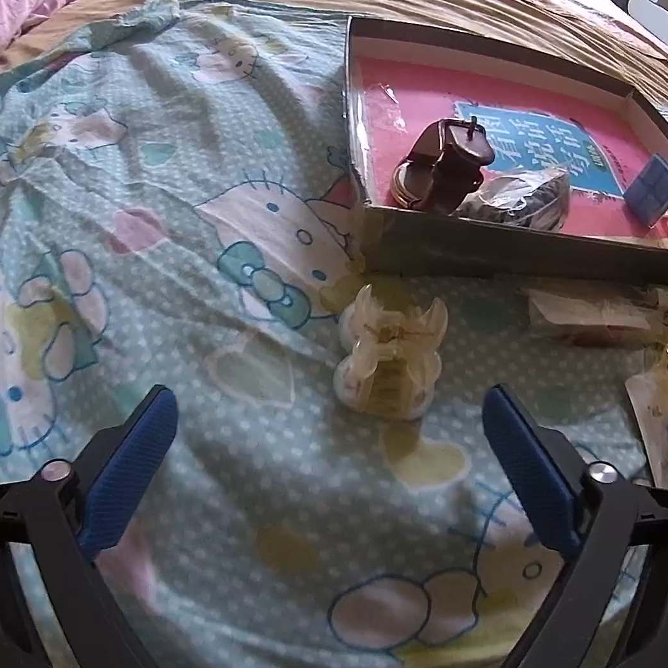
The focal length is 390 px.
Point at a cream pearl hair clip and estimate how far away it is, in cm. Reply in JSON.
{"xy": [388, 359], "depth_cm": 12.3}
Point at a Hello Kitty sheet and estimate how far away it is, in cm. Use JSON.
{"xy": [105, 275], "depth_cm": 15.3}
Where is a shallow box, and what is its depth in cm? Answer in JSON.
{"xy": [551, 264], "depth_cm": 15.6}
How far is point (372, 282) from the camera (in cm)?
16.6
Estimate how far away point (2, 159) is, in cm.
20.5
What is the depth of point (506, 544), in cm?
9.4
